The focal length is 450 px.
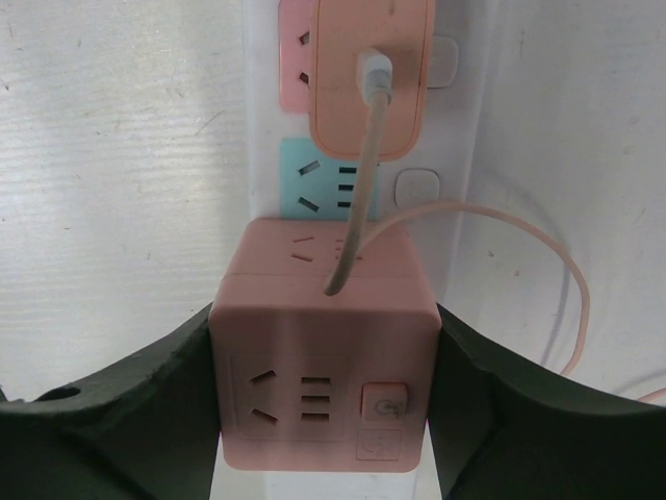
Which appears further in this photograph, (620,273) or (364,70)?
(620,273)

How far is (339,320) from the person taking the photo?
108 millimetres

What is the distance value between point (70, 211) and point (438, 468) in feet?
0.580

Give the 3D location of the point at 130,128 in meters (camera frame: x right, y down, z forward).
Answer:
(-0.081, -0.048, 0.177)

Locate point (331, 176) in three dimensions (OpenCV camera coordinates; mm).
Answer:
(-1, -25, 153)

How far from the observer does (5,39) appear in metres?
0.164

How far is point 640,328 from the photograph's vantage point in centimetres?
21.5

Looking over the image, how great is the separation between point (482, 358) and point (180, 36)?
0.150m

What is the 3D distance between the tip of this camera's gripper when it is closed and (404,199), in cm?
5.3

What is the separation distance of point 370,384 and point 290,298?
31 mm

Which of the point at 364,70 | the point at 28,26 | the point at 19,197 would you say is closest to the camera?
the point at 364,70

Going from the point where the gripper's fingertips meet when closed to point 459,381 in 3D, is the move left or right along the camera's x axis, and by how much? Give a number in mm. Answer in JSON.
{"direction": "right", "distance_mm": 31}

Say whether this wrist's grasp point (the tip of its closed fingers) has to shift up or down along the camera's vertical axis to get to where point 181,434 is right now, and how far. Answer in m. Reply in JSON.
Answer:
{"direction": "down", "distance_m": 0.022}

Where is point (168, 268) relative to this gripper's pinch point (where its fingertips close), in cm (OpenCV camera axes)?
(-7.2, -0.9, 5.4)

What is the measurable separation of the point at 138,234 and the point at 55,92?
2.50 inches

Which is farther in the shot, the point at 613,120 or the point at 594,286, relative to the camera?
the point at 594,286

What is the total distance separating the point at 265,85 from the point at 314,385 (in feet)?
0.312

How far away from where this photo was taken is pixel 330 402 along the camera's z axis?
0.117m

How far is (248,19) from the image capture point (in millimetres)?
157

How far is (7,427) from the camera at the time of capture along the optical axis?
0.146 ft

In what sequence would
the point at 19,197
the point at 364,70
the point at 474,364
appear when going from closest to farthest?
1. the point at 474,364
2. the point at 364,70
3. the point at 19,197

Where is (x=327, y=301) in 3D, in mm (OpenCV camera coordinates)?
(-2, 12, 110)

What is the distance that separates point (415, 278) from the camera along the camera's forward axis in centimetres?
12.3

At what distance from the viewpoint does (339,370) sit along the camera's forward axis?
0.113m

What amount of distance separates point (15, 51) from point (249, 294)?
0.141 m

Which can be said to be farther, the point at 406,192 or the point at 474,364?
the point at 406,192

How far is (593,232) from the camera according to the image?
0.194 m
